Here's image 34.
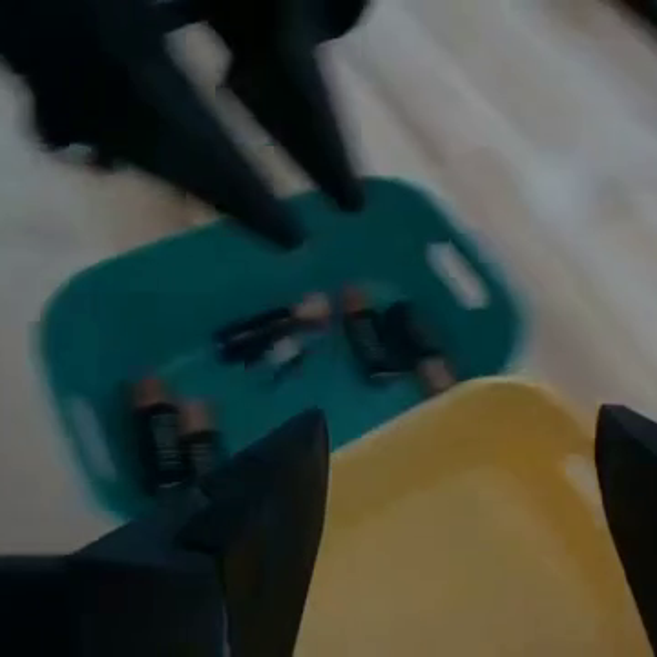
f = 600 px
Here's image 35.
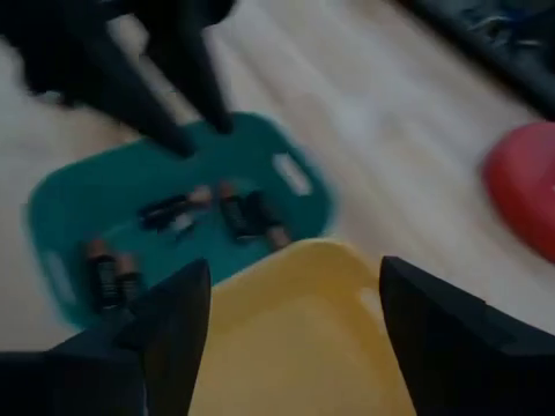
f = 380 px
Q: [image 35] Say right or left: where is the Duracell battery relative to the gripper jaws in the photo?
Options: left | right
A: left
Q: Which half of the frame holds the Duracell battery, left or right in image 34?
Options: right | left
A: left
